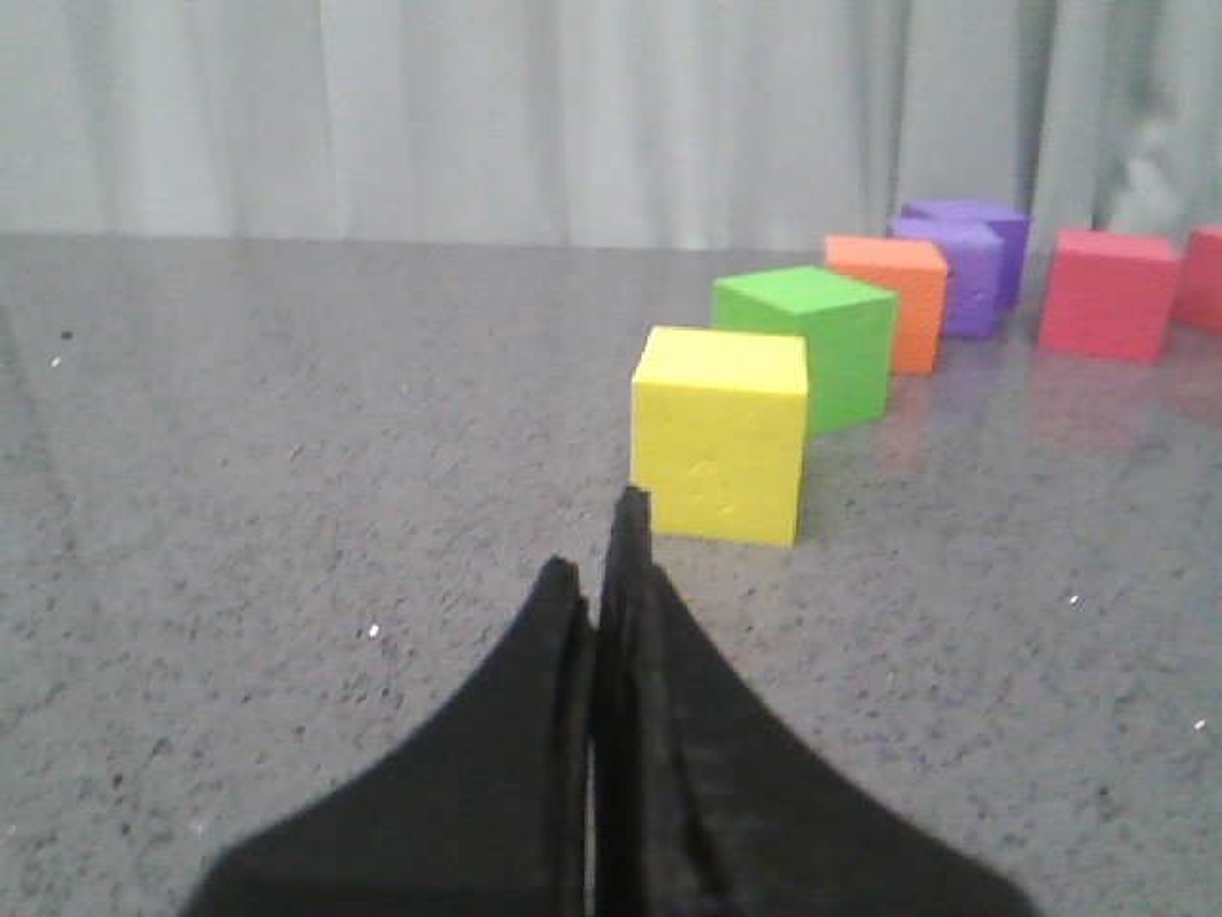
Prompt: Width of the yellow cube at 718,396 greater than 4.9 in? Answer yes or no.
Response: No

Prompt: Which is nearer in depth, the orange cube at 905,266 or the green cube at 842,316?
Response: The green cube, by the look of it.

Prompt: How do the purple cube at 1012,224 and the red cube at 1110,291 compare, which is closer to the camera?
Response: The red cube is closer to the camera.

